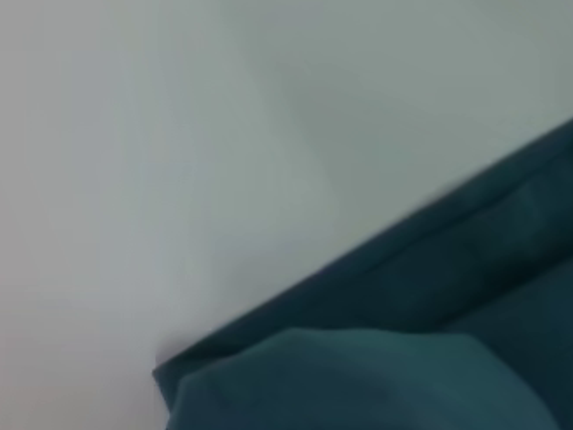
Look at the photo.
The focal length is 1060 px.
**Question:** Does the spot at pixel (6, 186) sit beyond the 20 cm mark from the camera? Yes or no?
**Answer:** yes

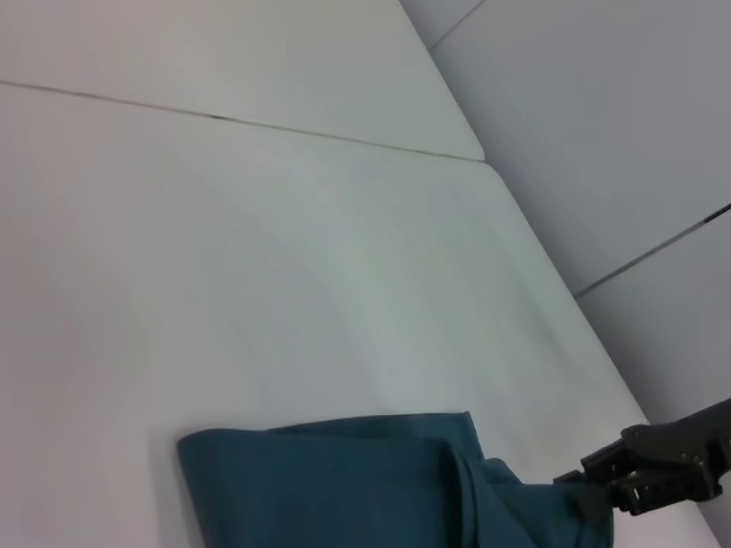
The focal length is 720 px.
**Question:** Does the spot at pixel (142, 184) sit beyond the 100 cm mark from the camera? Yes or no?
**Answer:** no

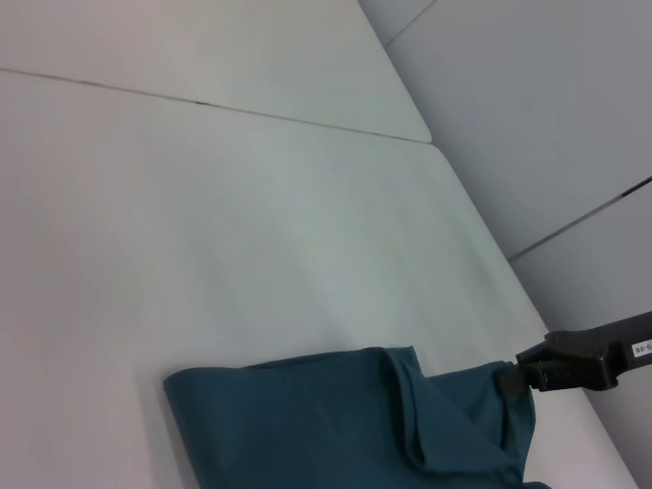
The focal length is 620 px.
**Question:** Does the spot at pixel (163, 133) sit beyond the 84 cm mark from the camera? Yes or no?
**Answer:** no

